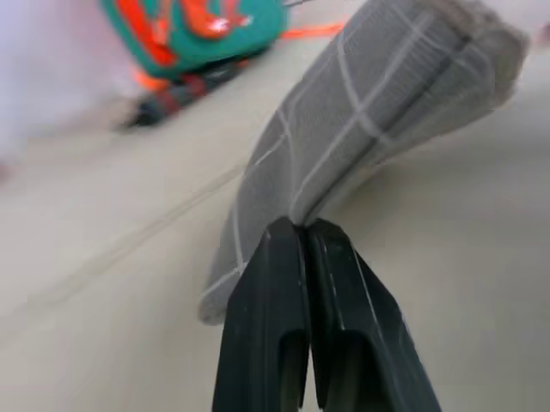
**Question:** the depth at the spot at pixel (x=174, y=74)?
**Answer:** About 40.8 cm.

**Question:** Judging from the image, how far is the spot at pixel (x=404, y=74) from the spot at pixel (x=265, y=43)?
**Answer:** About 42.4 cm.

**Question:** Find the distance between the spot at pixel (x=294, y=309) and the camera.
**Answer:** About 6.0 cm.

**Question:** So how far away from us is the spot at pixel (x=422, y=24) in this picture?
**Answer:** About 7.0 cm.

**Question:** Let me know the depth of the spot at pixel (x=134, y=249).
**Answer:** About 24.8 cm.

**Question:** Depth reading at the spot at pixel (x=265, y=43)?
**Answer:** About 44.8 cm.

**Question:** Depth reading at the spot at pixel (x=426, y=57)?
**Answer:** About 6.8 cm.

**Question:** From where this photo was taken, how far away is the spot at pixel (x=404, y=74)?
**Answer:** About 7.1 cm.

